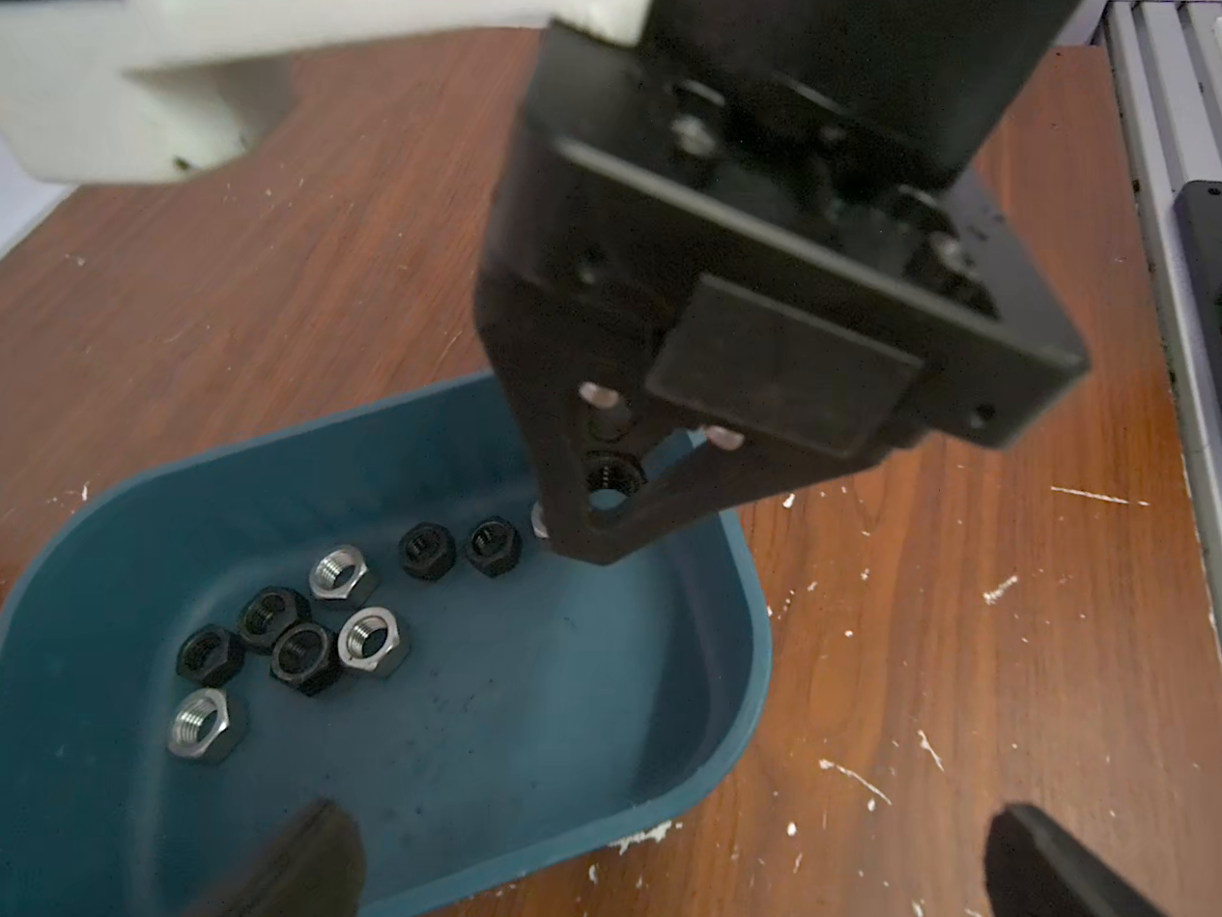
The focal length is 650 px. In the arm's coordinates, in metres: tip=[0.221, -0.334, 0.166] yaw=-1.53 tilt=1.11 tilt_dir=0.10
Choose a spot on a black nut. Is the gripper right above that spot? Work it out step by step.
Black nut: pixel (278, 607)
Spot straight below the gripper: (711, 897)
Error right in the image: about -0.175 m
Error up in the image: about 0.095 m
Image right, in the arm's axes = (cos(yaw), sin(yaw)) = (cos(-1.53), sin(-1.53)) = (0.041, -0.999)
Image up, in the arm's axes = (-sin(yaw), cos(yaw)) = (0.999, 0.041)
Move = error right * image right + error up * image up = -0.175 * (0.041, -0.999) + 0.095 * (0.999, 0.041) = (0.088, 0.179) m
Goal = tip + move = (0.221, -0.334) + (0.088, 0.179) = (0.309, -0.155) m
Distance to move = sqrt(0.088^2 + 0.179^2) = 0.199 m
Lined up (within 0.02 m)? 0.199 >= 0.02, so no
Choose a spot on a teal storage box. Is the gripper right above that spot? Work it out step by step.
Teal storage box: pixel (561, 716)
Spot straight below the gripper: (711, 897)
Error right in the image: about -0.054 m
Error up in the image: about 0.053 m
Image right, in the arm's axes = (cos(yaw), sin(yaw)) = (cos(-1.53), sin(-1.53)) = (0.041, -0.999)
Image up, in the arm's axes = (-sin(yaw), cos(yaw)) = (0.999, 0.041)
Move = error right * image right + error up * image up = -0.054 * (0.041, -0.999) + 0.053 * (0.999, 0.041) = (0.051, 0.056) m
Goal = tip + move = (0.221, -0.334) + (0.051, 0.056) = (0.272, -0.278) m
Distance to move = sqrt(0.051^2 + 0.056^2) = 0.076 m
Lined up (within 0.02 m)? 0.076 >= 0.02, so no
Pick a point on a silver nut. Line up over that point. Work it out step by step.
Silver nut: pixel (207, 728)
Spot straight below the gripper: (711, 897)
Error right in the image: about -0.194 m
Error up in the image: about 0.052 m
Image right, in the arm's axes = (cos(yaw), sin(yaw)) = (cos(-1.53), sin(-1.53)) = (0.041, -0.999)
Image up, in the arm's axes = (-sin(yaw), cos(yaw)) = (0.999, 0.041)
Move = error right * image right + error up * image up = -0.194 * (0.041, -0.999) + 0.052 * (0.999, 0.041) = (0.044, 0.196) m
Goal = tip + move = (0.221, -0.334) + (0.044, 0.196) = (0.265, -0.138) m
Distance to move = sqrt(0.044^2 + 0.196^2) = 0.201 m
Lined up before moving (within 0.02 m)? 0.201 >= 0.02, so no
